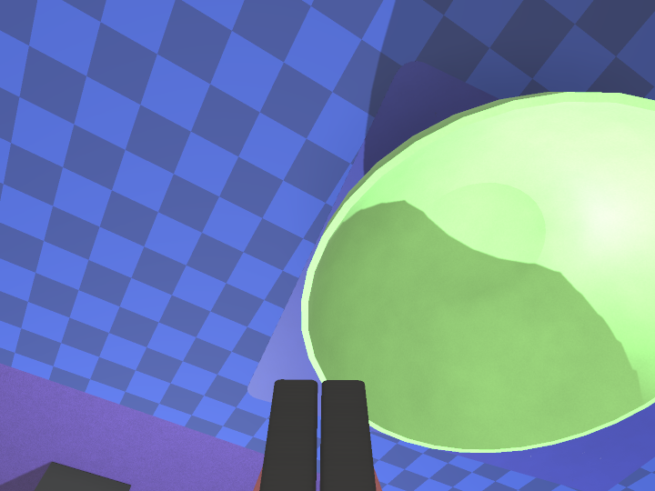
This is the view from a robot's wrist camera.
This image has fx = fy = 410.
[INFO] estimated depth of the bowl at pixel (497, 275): 0.244 m
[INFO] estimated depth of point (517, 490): 0.365 m
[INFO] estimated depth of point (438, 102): 0.198 m
